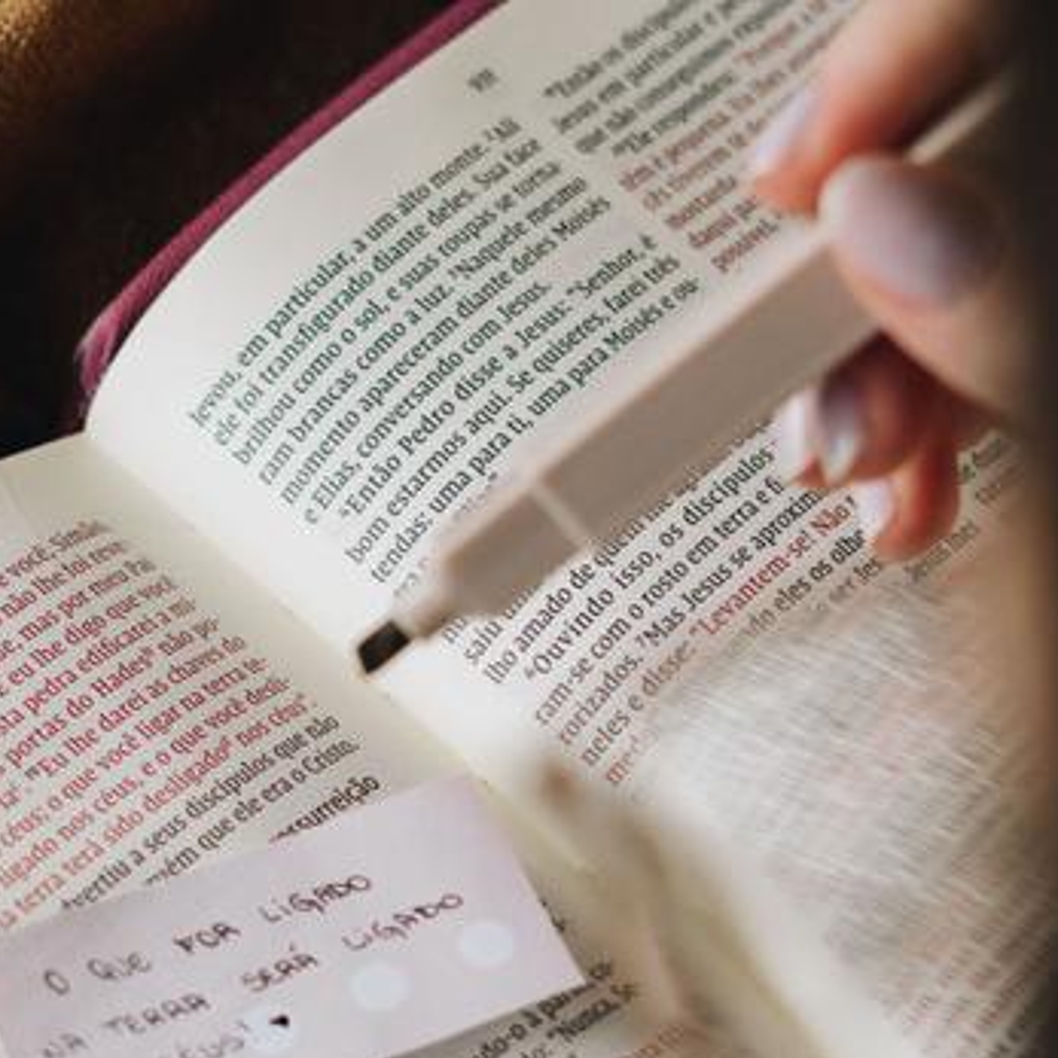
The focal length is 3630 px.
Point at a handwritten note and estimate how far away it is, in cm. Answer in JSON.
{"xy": [266, 974], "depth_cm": 36.8}
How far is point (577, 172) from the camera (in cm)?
40.9
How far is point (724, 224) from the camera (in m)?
0.41
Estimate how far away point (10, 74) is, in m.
0.42
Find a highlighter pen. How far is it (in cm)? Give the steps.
Pixel: (650, 425)
Edge pixels: (364, 669), (998, 102)
Apparent span = sqrt((998 - 364)**2 + (669 - 102)**2) = 851 px
Real span ~ 7.6 cm
Depth = focal length * real span / apparent span = 3630 * 7.6 / 851 = 32.4 cm
